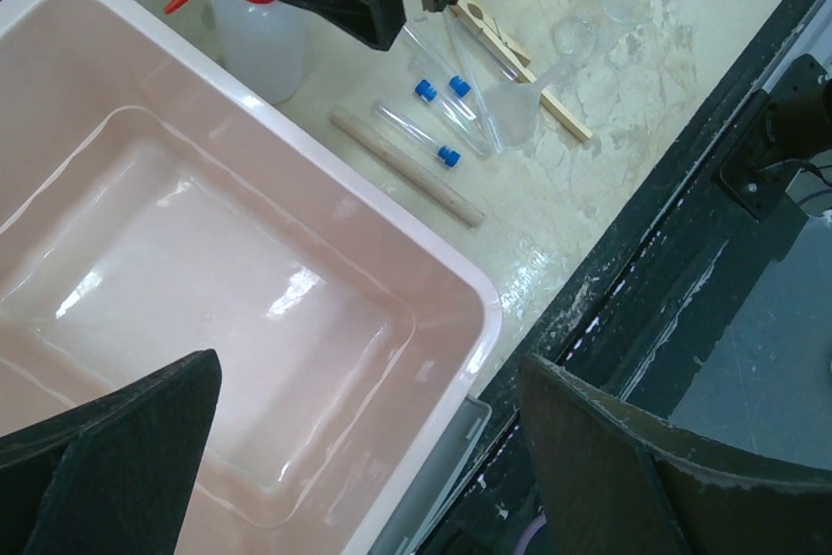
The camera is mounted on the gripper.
<question>how far do the fingers have to go forward to get to the wooden stick @ (362, 133)
Roughly is fine. Answer in a sentence.</question>
<answer>That'd be 28cm.</answer>
<question>how far do the fingers have to go forward to get to the blue cap @ (423, 89)
Roughly is fine. Answer in a sentence.</question>
<answer>That'd be 32cm.</answer>
<question>Does the wooden stick @ (362, 133) appear on the left or right relative to the tool tip? Answer in a sentence.</question>
<answer>Pretty sure it's left.</answer>
<question>what sideways move puts the gripper in line with the blue cap @ (423, 89)? Roughly is fine. Tell me briefly.</question>
<answer>For the blue cap @ (423, 89): 3cm to the right.</answer>
